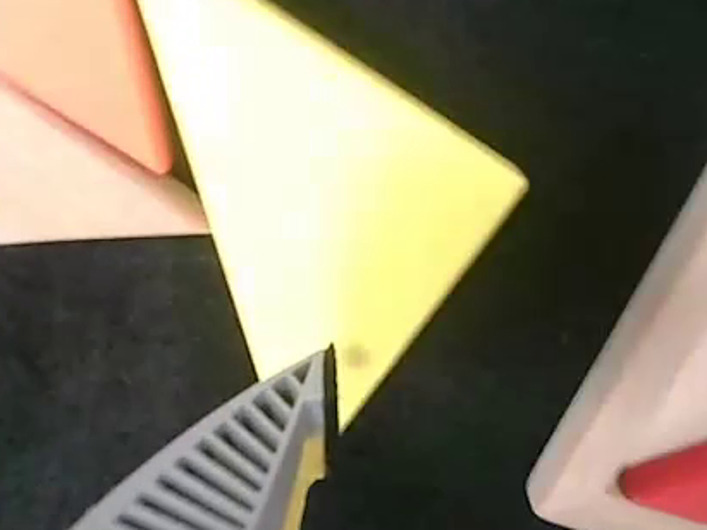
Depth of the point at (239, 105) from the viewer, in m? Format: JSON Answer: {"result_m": 0.118}
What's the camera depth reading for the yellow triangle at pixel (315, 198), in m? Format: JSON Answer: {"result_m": 0.124}
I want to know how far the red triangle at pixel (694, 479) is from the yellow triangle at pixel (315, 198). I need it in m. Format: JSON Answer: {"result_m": 0.089}
